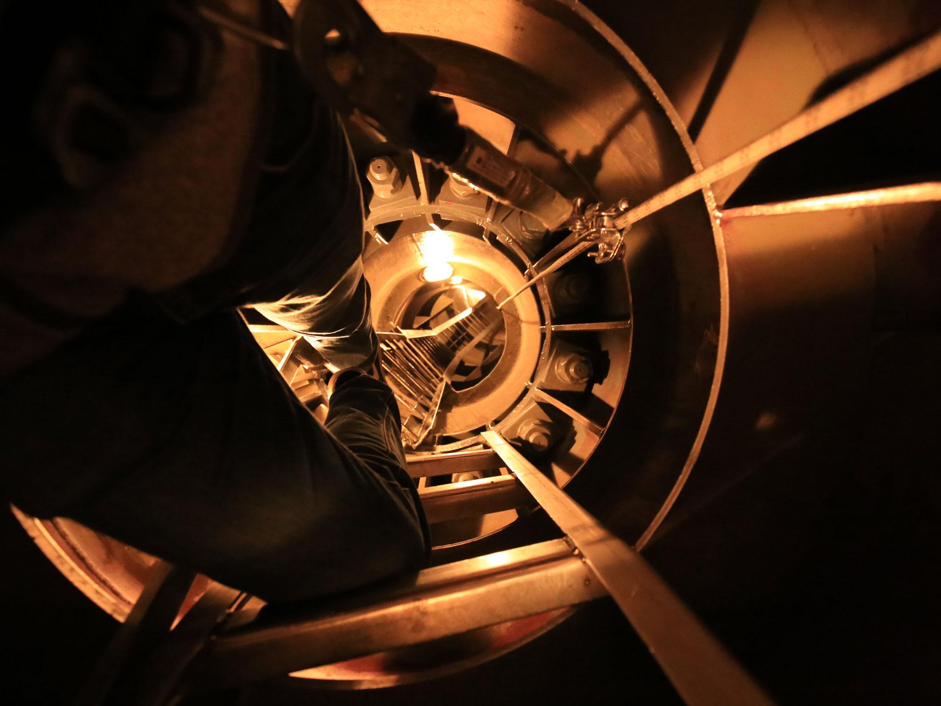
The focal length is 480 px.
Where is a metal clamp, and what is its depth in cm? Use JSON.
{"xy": [600, 229], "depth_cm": 75.6}
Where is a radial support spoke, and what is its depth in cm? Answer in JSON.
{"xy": [590, 326], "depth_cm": 104.2}
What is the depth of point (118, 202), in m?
0.39
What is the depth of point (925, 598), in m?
0.60
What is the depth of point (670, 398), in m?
0.92
